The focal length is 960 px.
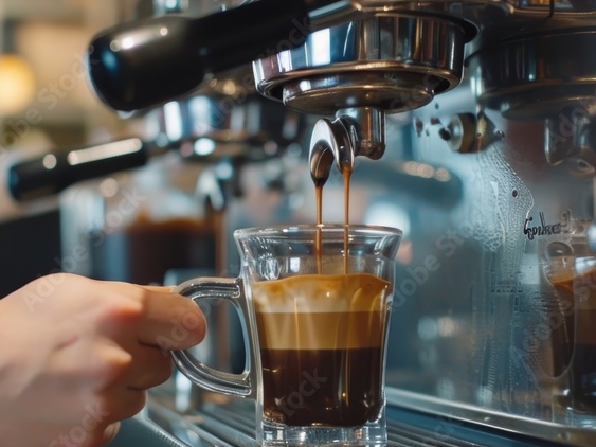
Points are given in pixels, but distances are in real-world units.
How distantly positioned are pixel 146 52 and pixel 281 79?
12cm

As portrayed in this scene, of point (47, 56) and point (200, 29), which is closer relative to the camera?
point (200, 29)

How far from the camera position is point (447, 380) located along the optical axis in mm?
608

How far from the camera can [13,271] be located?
1.30 meters

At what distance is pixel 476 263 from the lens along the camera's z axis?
58cm

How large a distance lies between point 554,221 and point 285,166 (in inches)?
16.2

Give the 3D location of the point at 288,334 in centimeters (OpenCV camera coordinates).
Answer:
(-1, 6, 51)

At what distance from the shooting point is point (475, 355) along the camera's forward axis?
58cm

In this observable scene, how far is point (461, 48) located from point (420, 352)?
0.72 feet

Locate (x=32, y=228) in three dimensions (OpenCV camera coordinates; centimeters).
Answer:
(-38, 1, 138)

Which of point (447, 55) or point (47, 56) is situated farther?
point (47, 56)

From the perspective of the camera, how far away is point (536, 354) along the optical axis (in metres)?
0.52

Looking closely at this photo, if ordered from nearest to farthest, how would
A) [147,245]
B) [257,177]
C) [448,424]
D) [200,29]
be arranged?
[200,29] → [448,424] → [257,177] → [147,245]

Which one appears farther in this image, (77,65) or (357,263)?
(77,65)

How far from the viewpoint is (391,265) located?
536 millimetres

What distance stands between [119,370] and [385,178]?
0.30 metres

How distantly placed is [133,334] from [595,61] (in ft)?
0.90

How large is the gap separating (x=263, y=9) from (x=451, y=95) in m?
0.18

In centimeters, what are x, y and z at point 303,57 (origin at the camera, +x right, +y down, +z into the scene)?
(0, -9, 52)

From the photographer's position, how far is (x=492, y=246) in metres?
0.57

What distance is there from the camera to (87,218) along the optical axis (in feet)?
5.25

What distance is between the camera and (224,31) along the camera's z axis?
0.45m

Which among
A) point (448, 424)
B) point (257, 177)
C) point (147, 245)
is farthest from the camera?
point (147, 245)
